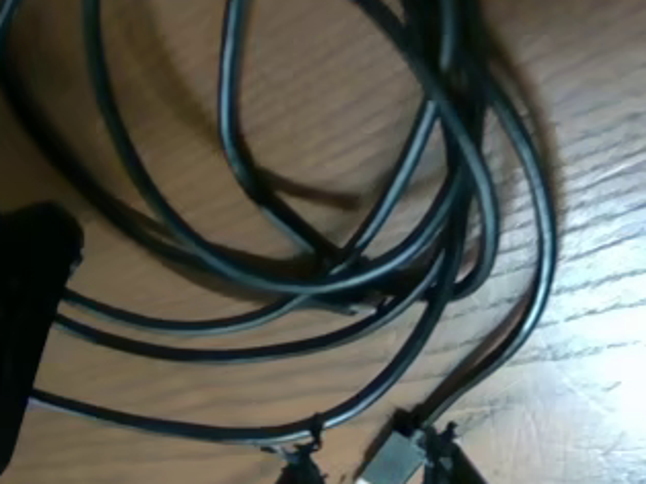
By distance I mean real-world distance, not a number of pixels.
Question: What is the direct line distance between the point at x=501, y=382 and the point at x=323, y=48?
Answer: Around 10.4 centimetres.

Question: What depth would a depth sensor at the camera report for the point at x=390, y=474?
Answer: Around 21.6 centimetres.

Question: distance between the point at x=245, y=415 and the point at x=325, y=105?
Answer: Around 11.9 centimetres.

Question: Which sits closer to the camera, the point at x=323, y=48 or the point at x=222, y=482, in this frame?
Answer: The point at x=323, y=48.

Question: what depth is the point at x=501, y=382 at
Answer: Around 18.7 centimetres.

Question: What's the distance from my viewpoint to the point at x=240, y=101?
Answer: Around 18.7 centimetres.

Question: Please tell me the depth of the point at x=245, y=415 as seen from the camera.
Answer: Around 23.8 centimetres.

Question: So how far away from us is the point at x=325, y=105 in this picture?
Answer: Around 17.6 centimetres.

